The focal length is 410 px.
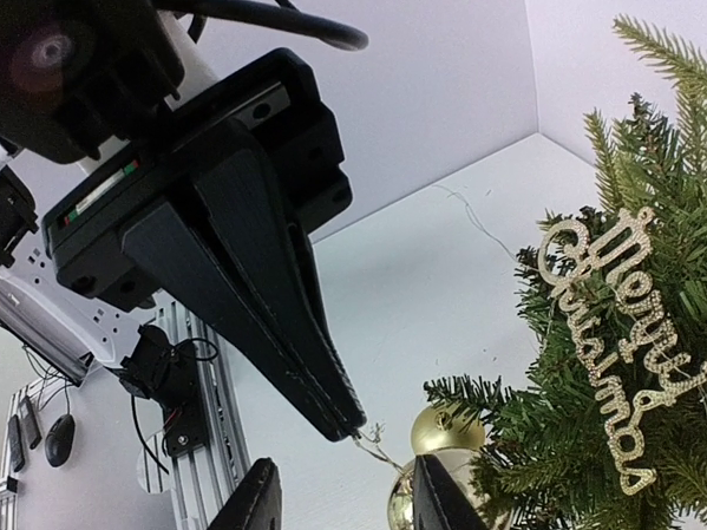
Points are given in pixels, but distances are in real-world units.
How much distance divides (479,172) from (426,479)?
27.50 inches

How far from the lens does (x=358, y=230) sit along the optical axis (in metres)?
0.703

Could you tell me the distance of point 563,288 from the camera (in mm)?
154

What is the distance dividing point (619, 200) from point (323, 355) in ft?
0.519

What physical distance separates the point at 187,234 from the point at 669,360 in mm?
140

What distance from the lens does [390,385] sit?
1.602ft

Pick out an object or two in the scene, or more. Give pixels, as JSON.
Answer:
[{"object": "gold bauble", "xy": [401, 502]}, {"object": "thread", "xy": [379, 449]}]

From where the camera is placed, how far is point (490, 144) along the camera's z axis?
28.40 inches

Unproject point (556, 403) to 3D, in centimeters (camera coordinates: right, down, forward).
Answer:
(8.2, 5.6, 14.4)

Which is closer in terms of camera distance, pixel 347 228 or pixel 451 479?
pixel 451 479

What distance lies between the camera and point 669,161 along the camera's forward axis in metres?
0.131

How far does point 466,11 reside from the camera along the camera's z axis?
0.542 m

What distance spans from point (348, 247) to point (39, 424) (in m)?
0.726

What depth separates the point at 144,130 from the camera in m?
0.106

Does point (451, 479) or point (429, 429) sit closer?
point (451, 479)

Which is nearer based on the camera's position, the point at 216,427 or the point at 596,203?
the point at 216,427

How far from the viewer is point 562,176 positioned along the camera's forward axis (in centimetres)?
63.5

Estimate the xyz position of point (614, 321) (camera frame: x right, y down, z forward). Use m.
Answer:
(0.091, 0.020, 0.121)
